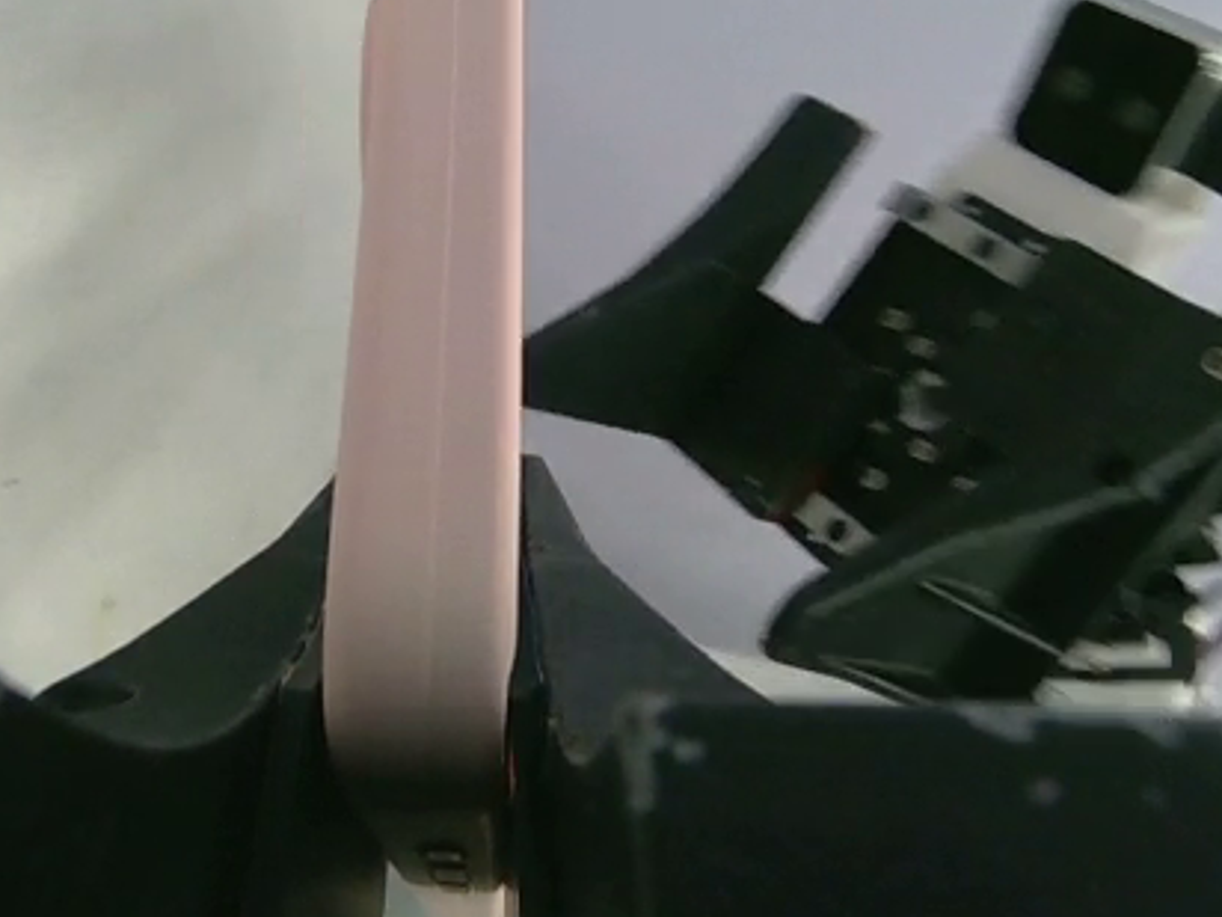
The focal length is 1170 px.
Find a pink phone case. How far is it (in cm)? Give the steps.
Pixel: (425, 511)
Endpoints: (343, 424), (518, 436)
Apparent size = sqrt((518 - 343)**2 + (436 - 424)**2) = 175 px
Physical size ~ 1.3 cm
Distance from the camera = focal length * physical size / apparent size = 1170 * 1.3 / 175 = 8.7 cm
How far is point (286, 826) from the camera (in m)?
0.065
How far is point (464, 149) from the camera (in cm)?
10.0
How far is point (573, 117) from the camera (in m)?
0.791
